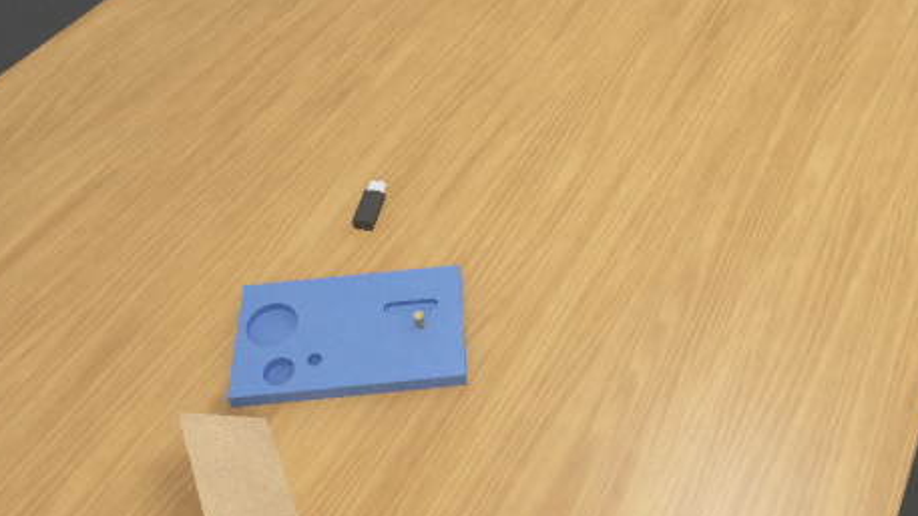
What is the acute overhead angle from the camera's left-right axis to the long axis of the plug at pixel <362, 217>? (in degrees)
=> 77
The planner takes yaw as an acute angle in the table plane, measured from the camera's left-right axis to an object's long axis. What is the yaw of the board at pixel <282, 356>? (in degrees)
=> 3
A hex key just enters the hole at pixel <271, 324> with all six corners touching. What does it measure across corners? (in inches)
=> 1.6
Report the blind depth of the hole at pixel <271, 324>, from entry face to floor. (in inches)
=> 0.3
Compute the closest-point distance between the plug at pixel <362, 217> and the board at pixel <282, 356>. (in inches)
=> 2.2
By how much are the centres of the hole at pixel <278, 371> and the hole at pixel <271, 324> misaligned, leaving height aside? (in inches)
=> 1.7
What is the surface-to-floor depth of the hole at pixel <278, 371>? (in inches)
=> 0.4
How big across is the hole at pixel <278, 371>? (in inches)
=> 0.9
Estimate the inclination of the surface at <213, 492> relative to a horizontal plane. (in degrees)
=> 47
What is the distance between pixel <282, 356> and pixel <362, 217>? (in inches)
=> 5.6
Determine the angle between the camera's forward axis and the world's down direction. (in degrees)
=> 38
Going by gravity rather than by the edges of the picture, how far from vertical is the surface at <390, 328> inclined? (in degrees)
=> 90
